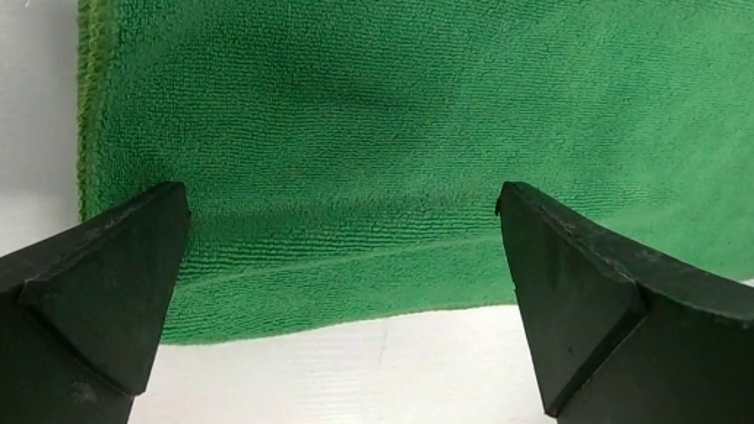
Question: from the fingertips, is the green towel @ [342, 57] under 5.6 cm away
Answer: Yes

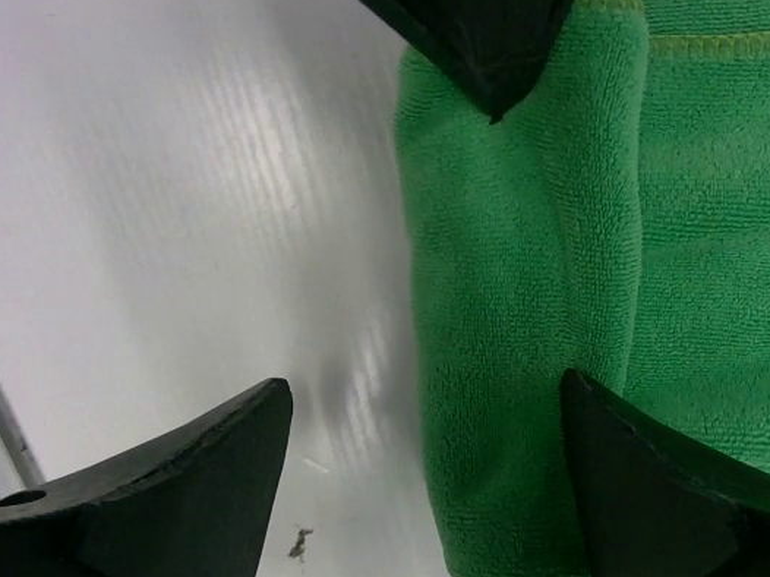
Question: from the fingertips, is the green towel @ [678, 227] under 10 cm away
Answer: Yes

